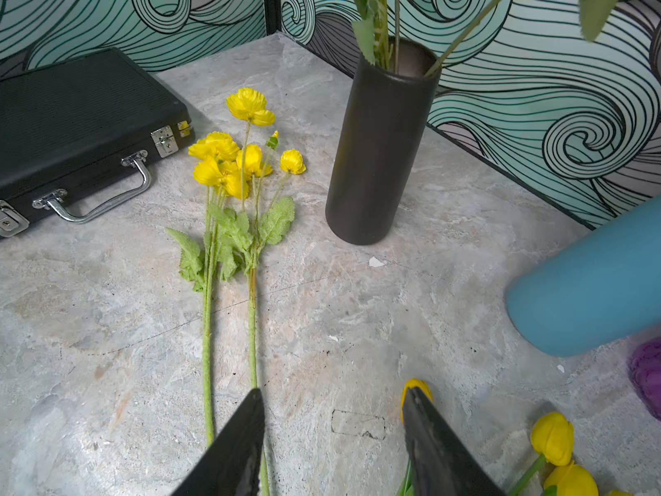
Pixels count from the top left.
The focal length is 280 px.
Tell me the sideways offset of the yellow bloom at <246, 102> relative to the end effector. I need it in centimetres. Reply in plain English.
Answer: Looks like 12.2 centimetres to the left.
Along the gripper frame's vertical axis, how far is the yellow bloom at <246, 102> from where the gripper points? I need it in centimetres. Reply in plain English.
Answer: In the gripper frame, the vertical correction needed to align with the yellow bloom at <246, 102> is 8.2 centimetres up.
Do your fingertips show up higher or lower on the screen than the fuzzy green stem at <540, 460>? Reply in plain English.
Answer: The fingertips are higher in the image.
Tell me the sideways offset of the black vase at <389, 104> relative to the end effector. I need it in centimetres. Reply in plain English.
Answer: Looks like 5.0 centimetres to the right.
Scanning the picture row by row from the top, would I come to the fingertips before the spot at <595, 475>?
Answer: Yes.
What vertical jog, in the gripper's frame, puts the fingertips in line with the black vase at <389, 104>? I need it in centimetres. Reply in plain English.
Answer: The up/down offset of the black vase at <389, 104> from the tool axis, in the gripper frame, is 8.2 centimetres up.
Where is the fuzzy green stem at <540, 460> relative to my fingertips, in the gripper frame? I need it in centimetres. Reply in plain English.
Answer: Go 20.8 centimetres to the right, 21.2 centimetres down and 9.6 centimetres forward.
